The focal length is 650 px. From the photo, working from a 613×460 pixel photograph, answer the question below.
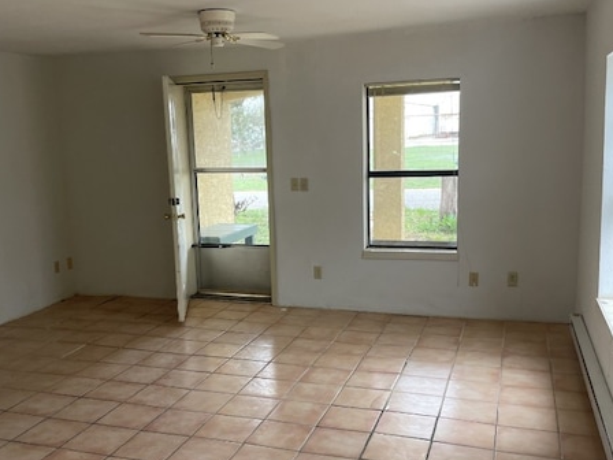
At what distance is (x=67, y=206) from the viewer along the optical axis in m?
6.04

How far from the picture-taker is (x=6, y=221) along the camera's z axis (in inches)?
209

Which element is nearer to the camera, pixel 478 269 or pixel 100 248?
pixel 478 269

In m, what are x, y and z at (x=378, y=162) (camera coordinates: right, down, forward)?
(0.57, -0.54, 5.23)

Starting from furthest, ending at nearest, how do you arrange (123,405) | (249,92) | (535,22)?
(249,92) > (535,22) > (123,405)

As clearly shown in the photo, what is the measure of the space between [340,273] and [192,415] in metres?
2.22

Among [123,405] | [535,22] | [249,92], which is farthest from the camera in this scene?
[249,92]

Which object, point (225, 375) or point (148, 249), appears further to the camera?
point (148, 249)

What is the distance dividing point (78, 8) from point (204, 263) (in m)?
2.83

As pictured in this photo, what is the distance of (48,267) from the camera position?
5810 mm

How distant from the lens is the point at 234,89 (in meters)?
5.63

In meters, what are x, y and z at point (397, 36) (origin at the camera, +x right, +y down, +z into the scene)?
(0.67, -1.44, 4.95)

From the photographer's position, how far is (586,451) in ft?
9.76

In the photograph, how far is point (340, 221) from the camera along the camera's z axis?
17.4 ft

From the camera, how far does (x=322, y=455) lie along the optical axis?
2981 mm

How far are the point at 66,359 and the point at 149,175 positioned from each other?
1.97 metres

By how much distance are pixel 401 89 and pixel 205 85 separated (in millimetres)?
1716

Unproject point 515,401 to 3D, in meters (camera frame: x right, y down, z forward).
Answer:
(1.13, 0.93, 3.54)

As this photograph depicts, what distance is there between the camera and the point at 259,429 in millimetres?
3257

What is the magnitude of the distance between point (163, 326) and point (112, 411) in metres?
1.62

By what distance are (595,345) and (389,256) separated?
179 cm

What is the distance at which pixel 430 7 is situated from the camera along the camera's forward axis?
4.14 meters

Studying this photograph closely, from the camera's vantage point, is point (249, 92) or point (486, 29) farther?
point (249, 92)
